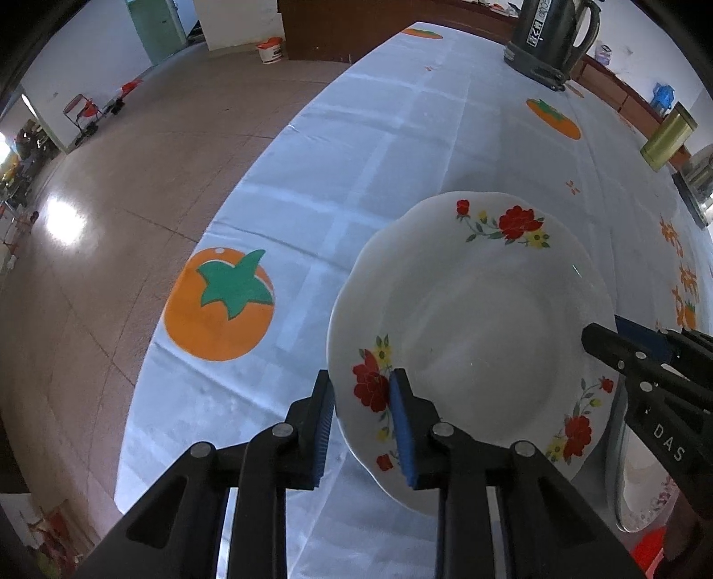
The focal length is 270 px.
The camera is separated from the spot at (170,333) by 0.159 metres.
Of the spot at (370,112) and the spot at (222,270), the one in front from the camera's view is the spot at (222,270).
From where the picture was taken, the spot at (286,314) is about 0.163 metres away.
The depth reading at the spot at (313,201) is 0.187 metres.
